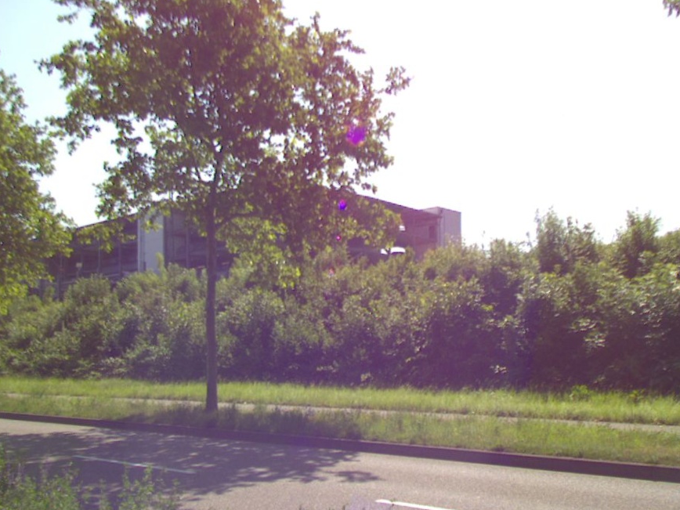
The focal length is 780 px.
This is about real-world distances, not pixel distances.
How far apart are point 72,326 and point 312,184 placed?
36.8 m

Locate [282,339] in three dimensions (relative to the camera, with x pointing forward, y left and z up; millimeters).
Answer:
(30848, 2311, -3285)

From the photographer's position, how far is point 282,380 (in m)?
30.1

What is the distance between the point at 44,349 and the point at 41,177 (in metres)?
20.4

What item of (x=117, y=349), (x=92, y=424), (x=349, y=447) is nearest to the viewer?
(x=349, y=447)

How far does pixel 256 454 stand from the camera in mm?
11589

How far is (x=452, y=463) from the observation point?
33.5 feet

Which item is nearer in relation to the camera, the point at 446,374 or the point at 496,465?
the point at 496,465

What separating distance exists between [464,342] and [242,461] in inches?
620

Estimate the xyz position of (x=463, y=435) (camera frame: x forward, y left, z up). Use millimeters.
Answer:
(11378, -1806, -2593)

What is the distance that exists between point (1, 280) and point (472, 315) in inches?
651

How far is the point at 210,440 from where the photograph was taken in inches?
537

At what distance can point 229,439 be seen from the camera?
1378 centimetres

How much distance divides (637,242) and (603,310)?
4025 millimetres

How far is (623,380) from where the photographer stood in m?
22.5

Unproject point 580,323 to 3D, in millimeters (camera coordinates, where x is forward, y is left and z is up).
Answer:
(24013, -7316, -2061)

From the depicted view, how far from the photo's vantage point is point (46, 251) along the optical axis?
2609 centimetres

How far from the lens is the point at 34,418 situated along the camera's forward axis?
1839 cm

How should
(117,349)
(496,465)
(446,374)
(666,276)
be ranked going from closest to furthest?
(496,465) < (666,276) < (446,374) < (117,349)

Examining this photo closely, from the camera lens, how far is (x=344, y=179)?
1825cm

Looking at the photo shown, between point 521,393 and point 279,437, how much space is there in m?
11.9

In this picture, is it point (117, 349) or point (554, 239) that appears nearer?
point (554, 239)

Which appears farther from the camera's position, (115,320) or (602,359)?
(115,320)
